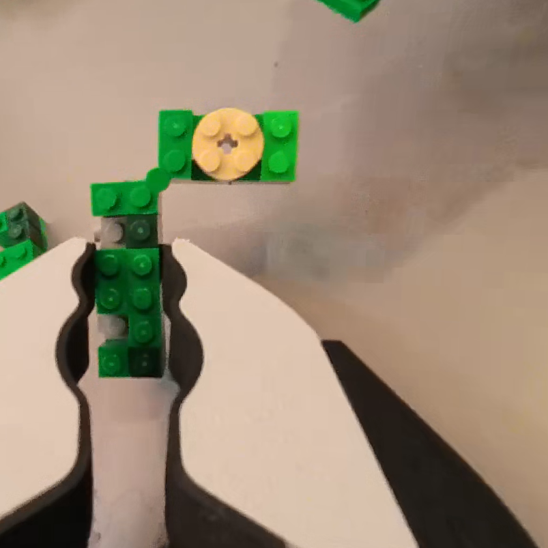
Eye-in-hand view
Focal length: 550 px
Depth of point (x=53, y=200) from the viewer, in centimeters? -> 19.1 centimeters or so.
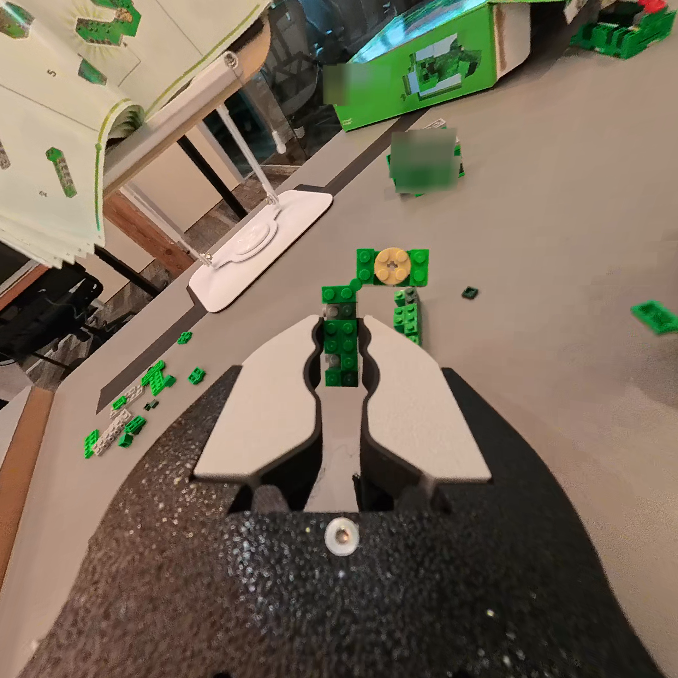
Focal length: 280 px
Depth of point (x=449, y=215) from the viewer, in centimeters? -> 25.6 centimeters or so.
